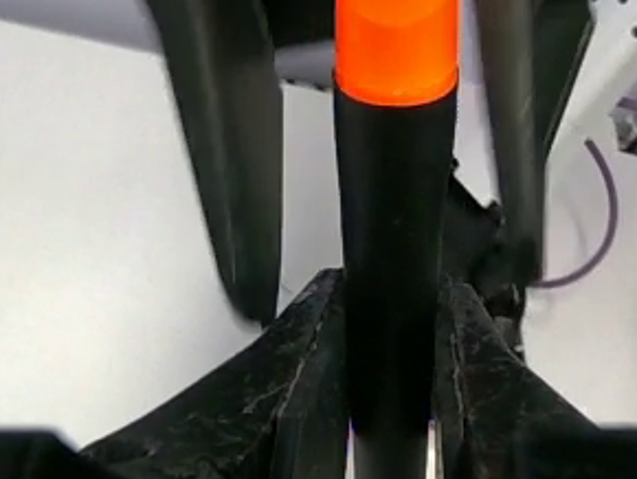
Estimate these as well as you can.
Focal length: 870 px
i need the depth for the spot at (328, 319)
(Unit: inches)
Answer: 4.8
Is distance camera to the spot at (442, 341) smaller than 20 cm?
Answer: Yes.
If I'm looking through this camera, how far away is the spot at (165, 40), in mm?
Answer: 133
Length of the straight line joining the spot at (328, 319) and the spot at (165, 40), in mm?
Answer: 49
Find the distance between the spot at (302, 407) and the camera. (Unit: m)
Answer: 0.090
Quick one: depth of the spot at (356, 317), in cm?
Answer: 13.3
